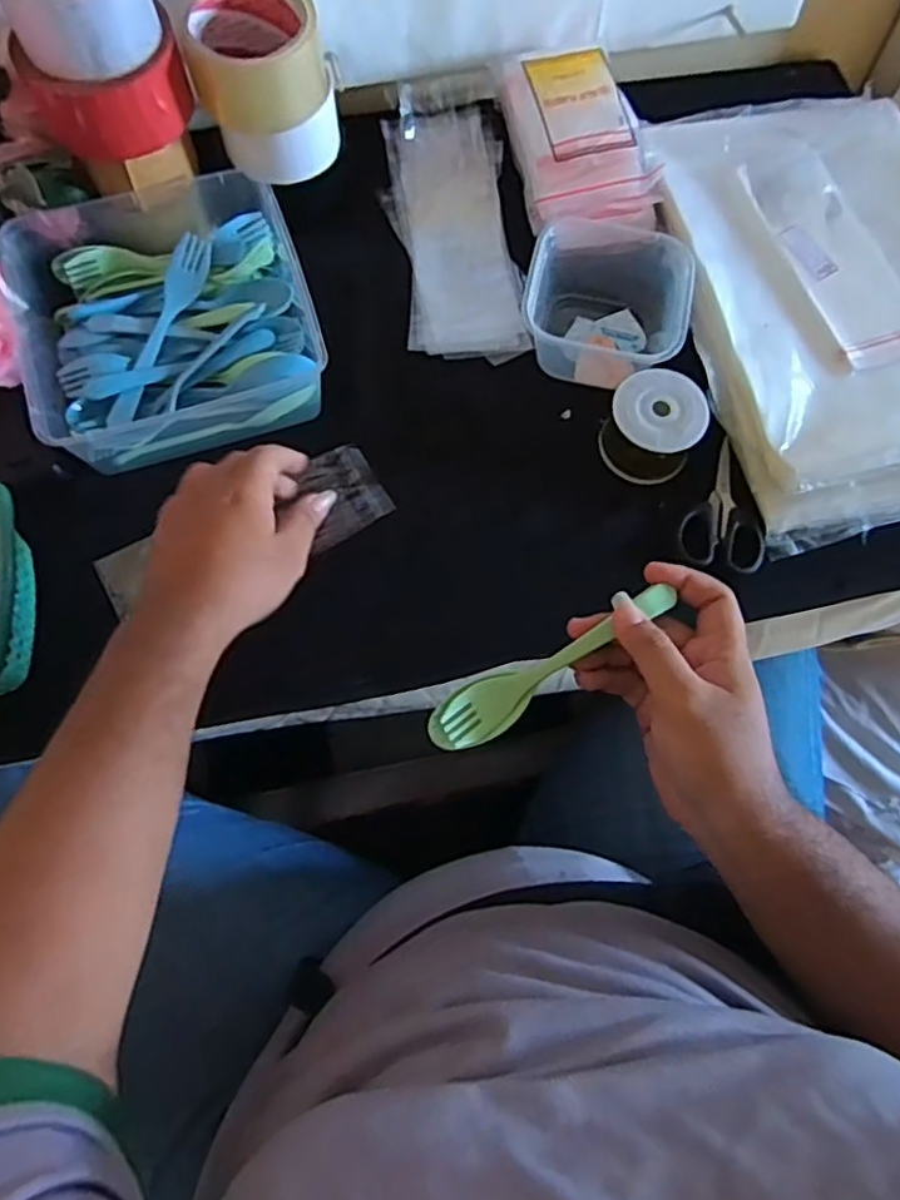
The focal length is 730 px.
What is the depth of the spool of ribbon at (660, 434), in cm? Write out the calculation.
Endpoints: (654, 368), (654, 485)
Real size ≈ 8.6 cm
Apparent size = 485 - 368 = 117 px
Distance = focal length * real size / apparent size = 730 * 8.6 / 117 = 53.7 cm
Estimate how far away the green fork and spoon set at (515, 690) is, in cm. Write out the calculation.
Endpoints: (430, 740), (675, 607)
Real size ≈ 15.4 cm
Apparent size = sqrt((675 - 430)^2 + (740 - 607)^2) = 279 px
Distance = focal length * real size / apparent size = 730 * 15.4 / 279 = 40.3 cm
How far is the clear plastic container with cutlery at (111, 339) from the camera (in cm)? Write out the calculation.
Endpoints: (19, 369), (314, 304)
Real size ≈ 22.7 cm
Apparent size = sqrt((314 - 19)^2 + (369 - 304)^2) = 302 px
Distance = focal length * real size / apparent size = 730 * 22.7 / 302 = 54.9 cm
